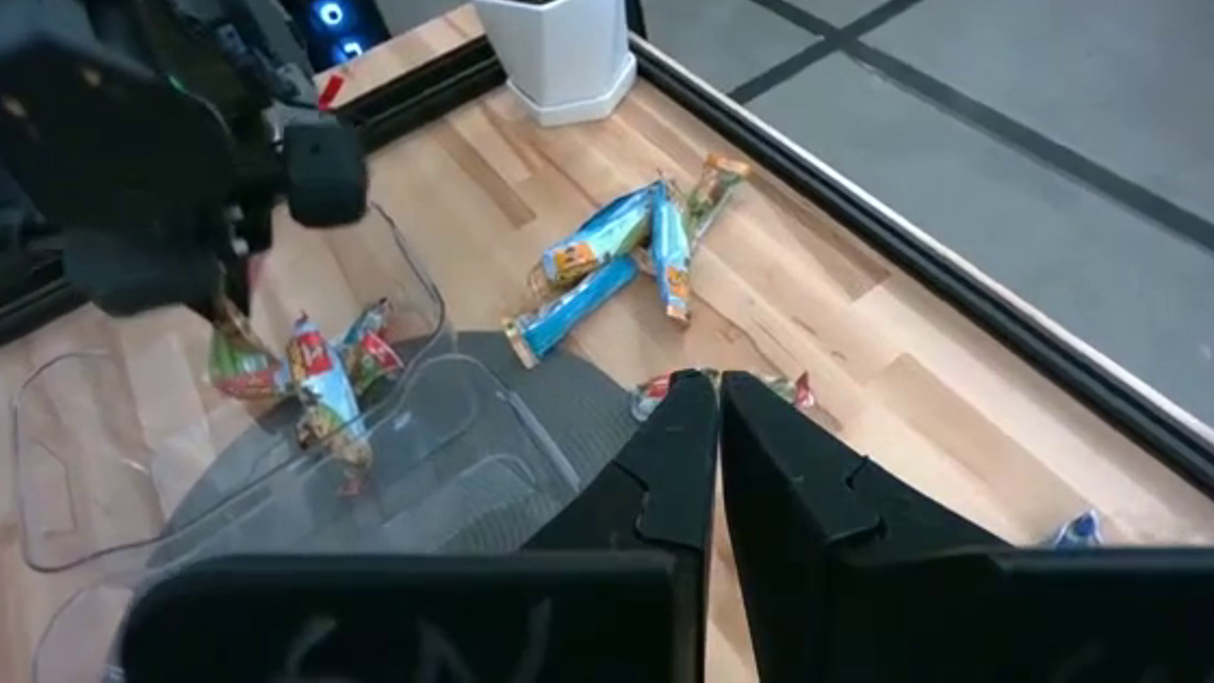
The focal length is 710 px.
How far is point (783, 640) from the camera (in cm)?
7.6
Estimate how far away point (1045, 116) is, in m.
1.836
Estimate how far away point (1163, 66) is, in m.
1.896
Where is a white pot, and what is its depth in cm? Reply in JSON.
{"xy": [558, 40], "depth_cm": 62.0}
